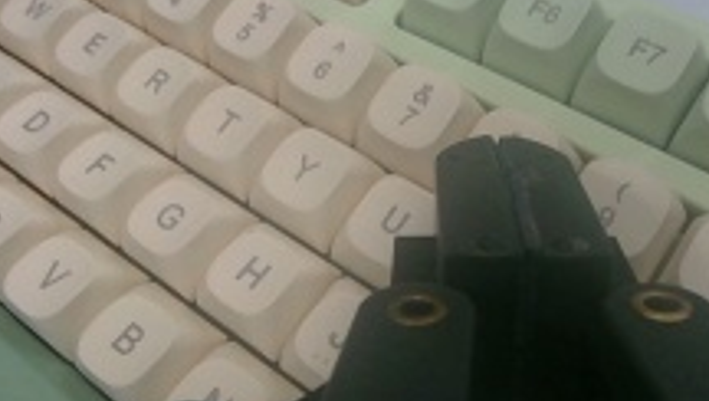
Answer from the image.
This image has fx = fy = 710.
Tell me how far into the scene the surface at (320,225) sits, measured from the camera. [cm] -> 11.8 centimeters
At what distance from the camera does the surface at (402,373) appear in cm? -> 6.4 centimeters
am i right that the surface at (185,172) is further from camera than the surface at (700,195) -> Yes
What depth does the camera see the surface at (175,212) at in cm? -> 12.4 centimeters
